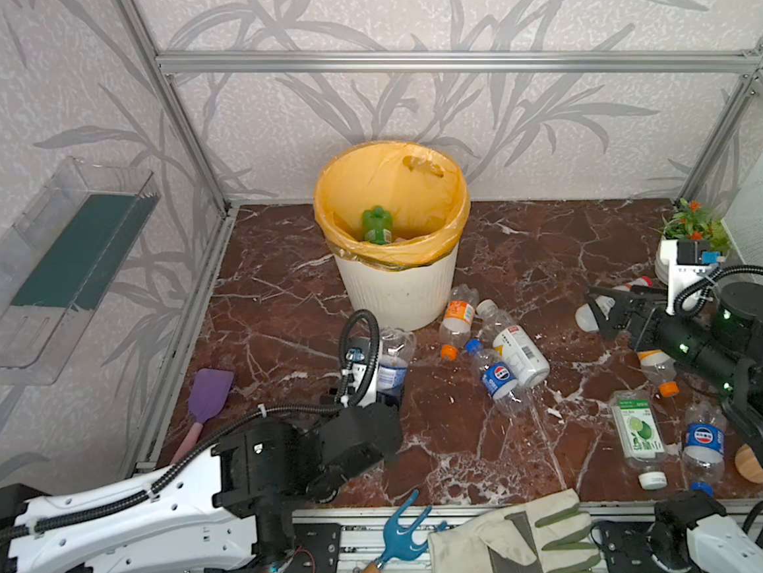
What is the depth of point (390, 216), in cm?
102.9
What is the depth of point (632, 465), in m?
0.83
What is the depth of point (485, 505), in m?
0.80
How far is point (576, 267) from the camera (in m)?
1.11
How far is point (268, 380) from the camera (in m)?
0.94
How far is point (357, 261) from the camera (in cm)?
80.1
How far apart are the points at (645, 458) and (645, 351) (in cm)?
31.3
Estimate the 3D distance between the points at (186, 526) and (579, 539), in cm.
58.1
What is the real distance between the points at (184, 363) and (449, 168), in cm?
65.4
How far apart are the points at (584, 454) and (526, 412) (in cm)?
11.7
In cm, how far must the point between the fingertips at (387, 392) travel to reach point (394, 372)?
6.3
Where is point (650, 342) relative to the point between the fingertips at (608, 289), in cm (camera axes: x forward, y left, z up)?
-8.3, -2.2, -5.8
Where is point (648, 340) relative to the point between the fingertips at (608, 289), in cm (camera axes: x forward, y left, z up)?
-8.8, -1.7, -5.5
